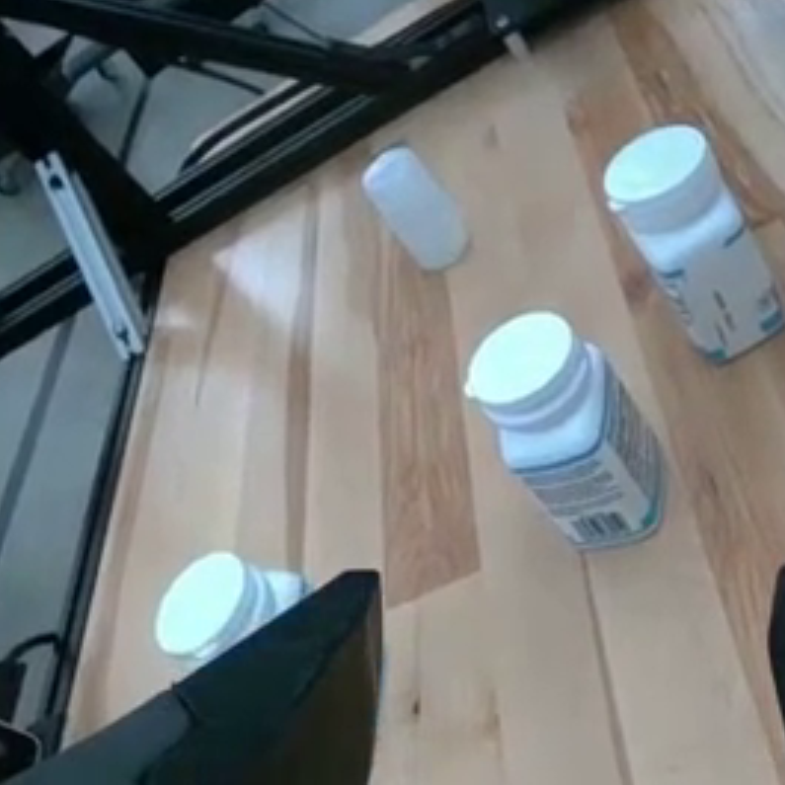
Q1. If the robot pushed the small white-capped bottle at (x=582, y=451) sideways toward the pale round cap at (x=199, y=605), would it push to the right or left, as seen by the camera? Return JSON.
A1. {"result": "left"}

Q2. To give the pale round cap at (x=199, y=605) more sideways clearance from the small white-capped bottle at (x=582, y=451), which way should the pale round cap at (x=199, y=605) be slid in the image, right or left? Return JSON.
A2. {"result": "left"}

